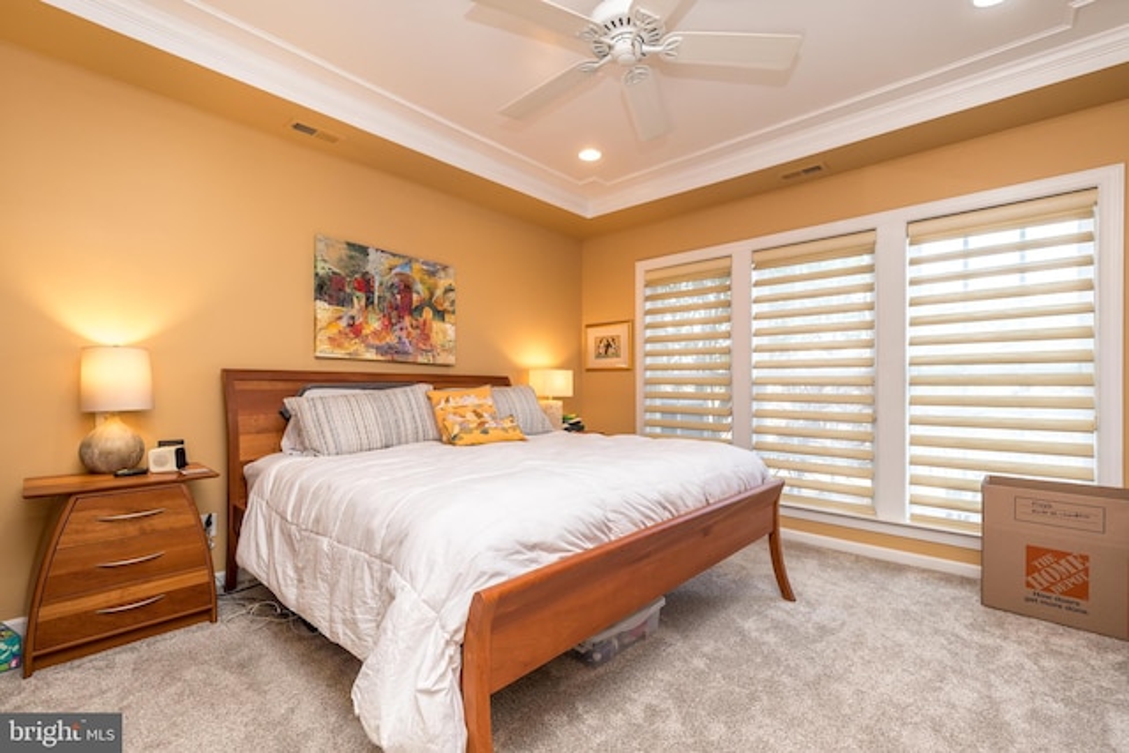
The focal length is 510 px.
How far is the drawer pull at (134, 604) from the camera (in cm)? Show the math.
Opposite edges: (98, 614), (164, 598)
Physical size ~ 27.6 cm
Size in pixels = sqrt((164 - 98)**2 + (614 - 598)**2) = 68 px
Distance = focal length * physical size / size in pixels = 510 * 27.6 / 68 = 207.0 cm
